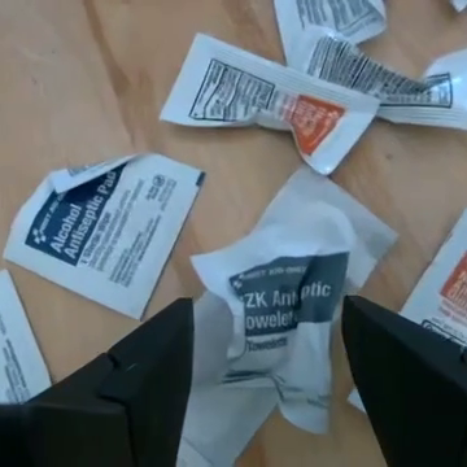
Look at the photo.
Should the camera swing left or right to carry the small packet located at (440, 101) away from the centre of the view?
A) right
B) left
B) left
Hit the small packet located at (440, 101) from its left side, as seen in the image: would it move toward the picture's middle?
A) yes
B) no
B) no
